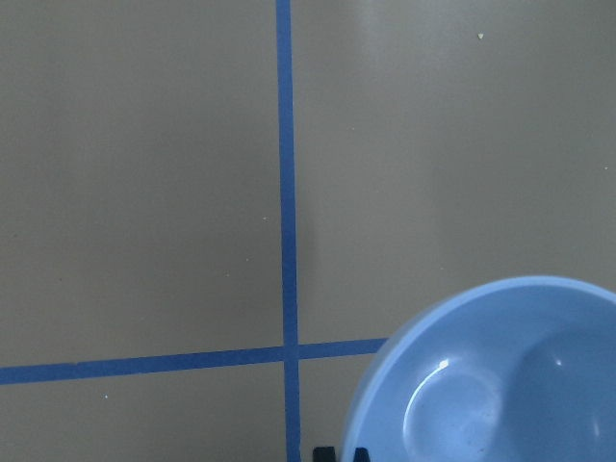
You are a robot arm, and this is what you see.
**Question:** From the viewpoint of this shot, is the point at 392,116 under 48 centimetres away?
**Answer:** Yep

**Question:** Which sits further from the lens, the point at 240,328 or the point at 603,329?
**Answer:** The point at 240,328

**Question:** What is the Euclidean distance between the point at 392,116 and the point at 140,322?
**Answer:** About 22.1 centimetres

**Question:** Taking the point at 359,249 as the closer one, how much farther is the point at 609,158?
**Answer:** About 5.4 centimetres

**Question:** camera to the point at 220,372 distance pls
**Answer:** About 29.0 centimetres

